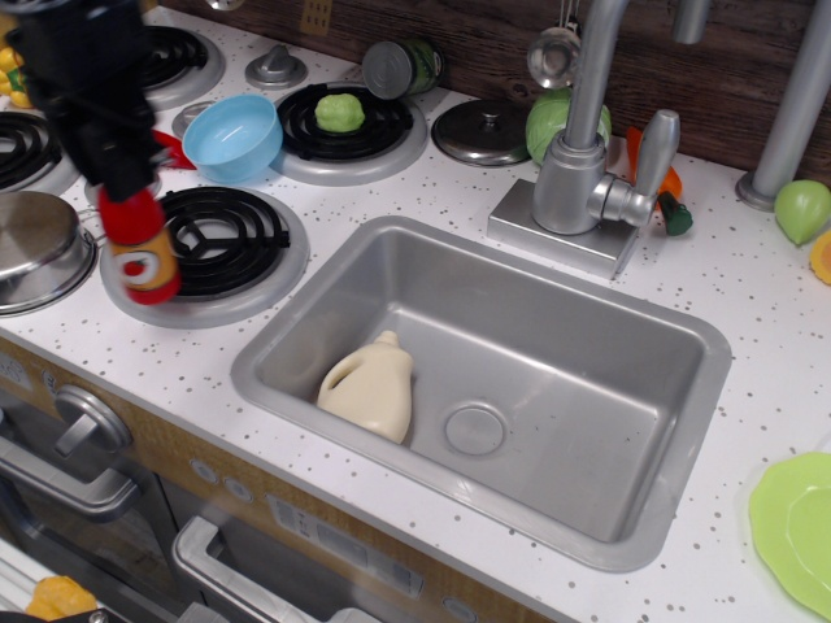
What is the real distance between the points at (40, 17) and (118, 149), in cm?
6.9
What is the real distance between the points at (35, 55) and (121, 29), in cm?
3.9
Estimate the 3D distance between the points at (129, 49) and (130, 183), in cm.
6.8
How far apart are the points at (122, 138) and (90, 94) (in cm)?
2.3
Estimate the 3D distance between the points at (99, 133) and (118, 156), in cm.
1.6
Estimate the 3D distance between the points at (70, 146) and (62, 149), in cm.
0.8
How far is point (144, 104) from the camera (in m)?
0.345
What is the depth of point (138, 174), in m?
0.397
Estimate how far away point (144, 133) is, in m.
0.346
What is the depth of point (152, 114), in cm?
34.1
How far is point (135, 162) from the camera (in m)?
0.392
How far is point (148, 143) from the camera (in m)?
0.350
